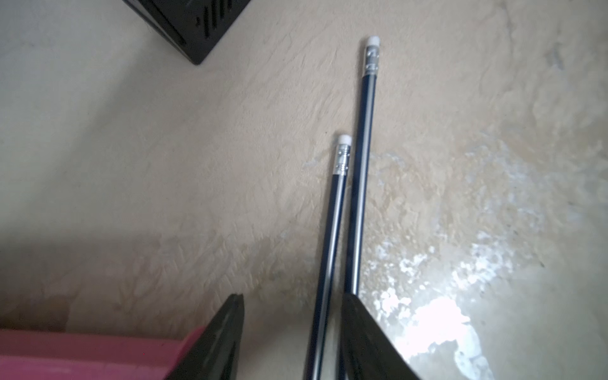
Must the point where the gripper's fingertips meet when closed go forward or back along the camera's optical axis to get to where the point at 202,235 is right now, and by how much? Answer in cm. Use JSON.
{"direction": "forward", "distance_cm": 2.0}

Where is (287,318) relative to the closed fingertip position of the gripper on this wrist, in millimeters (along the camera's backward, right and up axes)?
(-11, -5, -12)

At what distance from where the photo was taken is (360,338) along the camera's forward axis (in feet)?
0.229

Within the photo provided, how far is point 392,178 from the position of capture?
0.108 meters

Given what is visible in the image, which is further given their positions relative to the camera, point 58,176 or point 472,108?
point 58,176

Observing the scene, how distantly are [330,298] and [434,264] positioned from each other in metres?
0.052

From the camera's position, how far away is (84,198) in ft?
0.410

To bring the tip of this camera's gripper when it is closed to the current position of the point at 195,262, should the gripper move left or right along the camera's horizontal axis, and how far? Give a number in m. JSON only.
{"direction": "left", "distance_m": 0.054}

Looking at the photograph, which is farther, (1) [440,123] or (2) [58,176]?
(2) [58,176]

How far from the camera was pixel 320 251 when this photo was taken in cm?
10.7

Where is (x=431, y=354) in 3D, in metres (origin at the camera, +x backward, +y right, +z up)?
(-0.099, 0.063, -0.074)

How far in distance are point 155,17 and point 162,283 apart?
121mm

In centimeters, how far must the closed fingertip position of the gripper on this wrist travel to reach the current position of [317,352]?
2.6

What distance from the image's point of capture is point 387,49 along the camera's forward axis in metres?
0.114

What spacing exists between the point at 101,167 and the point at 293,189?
114 millimetres

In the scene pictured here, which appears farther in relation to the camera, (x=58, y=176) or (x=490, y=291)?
(x=58, y=176)

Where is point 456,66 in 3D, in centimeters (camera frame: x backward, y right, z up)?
(-10.9, 8.2, 5.7)

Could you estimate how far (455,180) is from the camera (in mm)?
105

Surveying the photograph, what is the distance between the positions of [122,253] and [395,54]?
0.595 feet

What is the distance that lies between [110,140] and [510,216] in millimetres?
217

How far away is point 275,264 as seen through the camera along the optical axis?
109 millimetres

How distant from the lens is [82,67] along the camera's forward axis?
0.133 meters

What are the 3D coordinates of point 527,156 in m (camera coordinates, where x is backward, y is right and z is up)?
(-0.102, 0.111, 0.013)

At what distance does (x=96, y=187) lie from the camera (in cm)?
12.5

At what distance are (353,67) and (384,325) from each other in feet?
0.405
